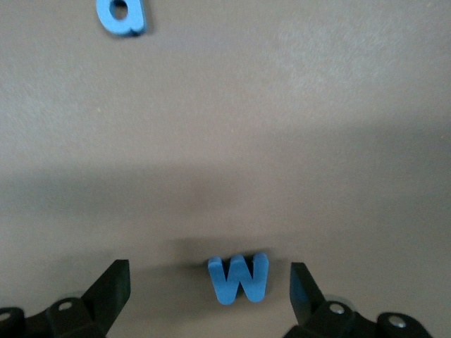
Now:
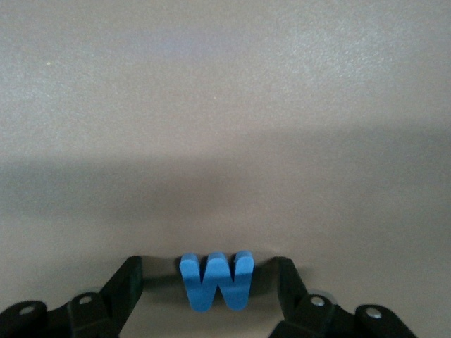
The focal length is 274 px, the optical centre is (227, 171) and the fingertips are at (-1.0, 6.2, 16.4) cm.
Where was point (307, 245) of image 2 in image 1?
[308, 238]
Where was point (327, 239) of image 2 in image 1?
[327, 232]
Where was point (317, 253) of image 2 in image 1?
[317, 245]
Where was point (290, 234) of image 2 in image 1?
[292, 229]
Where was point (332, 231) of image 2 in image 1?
[332, 225]
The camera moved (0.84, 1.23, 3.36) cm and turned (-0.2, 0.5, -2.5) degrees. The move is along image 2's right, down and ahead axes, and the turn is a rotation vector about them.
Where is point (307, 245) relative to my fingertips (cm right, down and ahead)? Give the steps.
In image 1: (308, 238)
Lens distortion: small
With the camera's turn undone = (308, 238) rotated by (0.2, -0.5, 2.5) degrees = (302, 240)
Shift in x = 302 - 307 = -5 px, too small to triangulate
Estimated depth ≈ 14.6 cm
Right of the camera = (x - centre x) · depth / focal length = (307 - 227) · 14.6 / 274 = 4.3 cm
Down from the camera = (y - centre y) · depth / focal length = (245 - 171) · 14.6 / 274 = 3.9 cm
From the fingertips = (right, down, depth) - fingertips = (4.3, 3.9, 14.6) - (-1.0, 6.2, 16.4) = (5.3, -2.3, -1.8) cm
Between the fingers? no
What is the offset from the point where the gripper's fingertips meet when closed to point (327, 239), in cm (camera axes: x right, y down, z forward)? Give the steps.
In image 1: (327, 232)
Lens distortion: small
With the camera's turn undone = (327, 232) rotated by (0.2, -0.5, 2.5) degrees = (322, 235)
Shift in x = 322 - 327 = -5 px, too small to triangulate
Estimated depth ≈ 14.6 cm
Right of the camera = (x - centre x) · depth / focal length = (327 - 227) · 14.6 / 274 = 5.3 cm
Down from the camera = (y - centre y) · depth / focal length = (239 - 171) · 14.6 / 274 = 3.6 cm
From the fingertips = (right, down, depth) - fingertips = (5.3, 3.6, 14.6) - (-1.0, 6.2, 16.4) = (6.3, -2.6, -1.8) cm
Between the fingers? no
